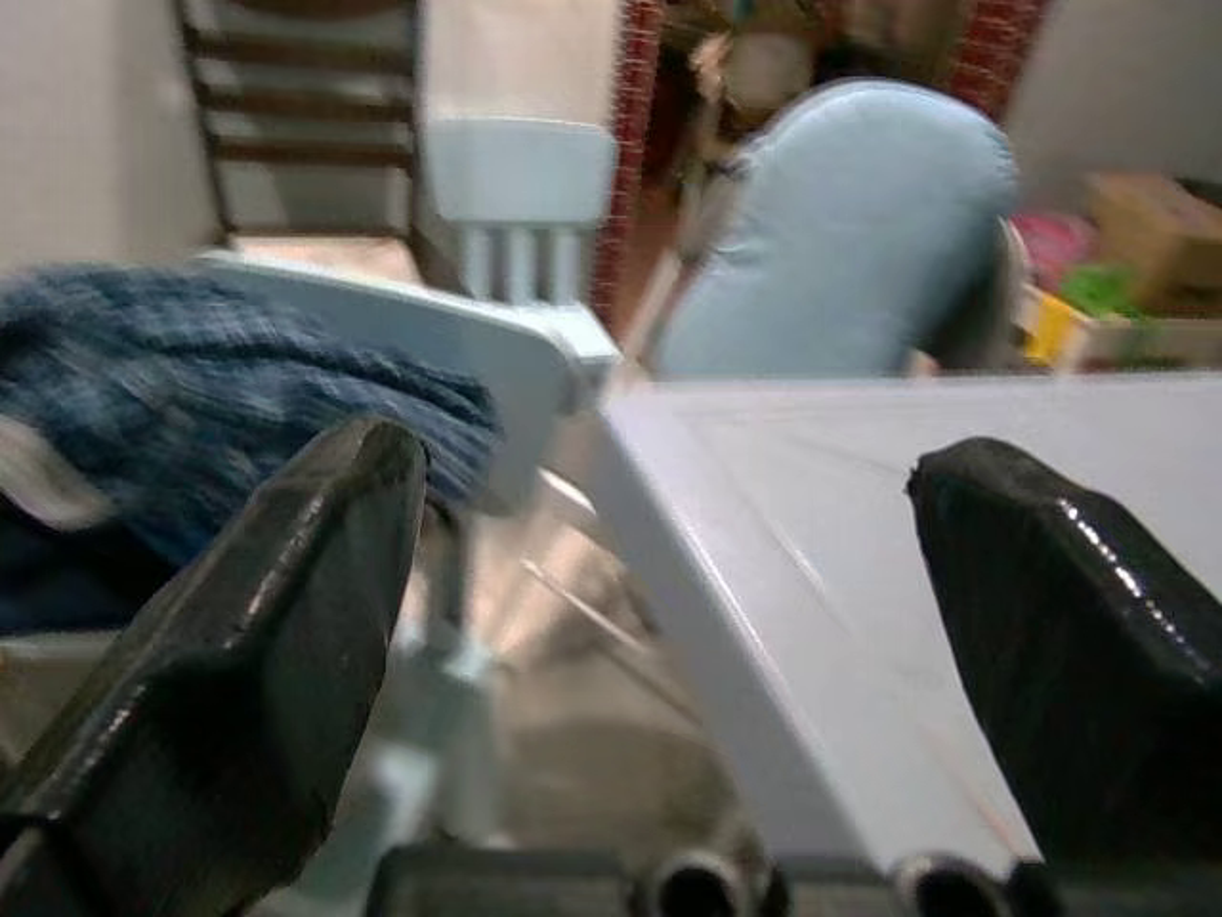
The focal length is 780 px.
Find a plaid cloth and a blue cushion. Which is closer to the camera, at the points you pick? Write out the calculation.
Plaid cloth: pixel (176, 383), depth ~ 36.8 cm
Blue cushion: pixel (881, 186), depth ~ 84.8 cm
Comparison: 36.8 < 84.8
Closer: plaid cloth
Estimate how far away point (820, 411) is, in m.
0.33
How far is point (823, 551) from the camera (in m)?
0.26
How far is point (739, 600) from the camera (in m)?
0.23
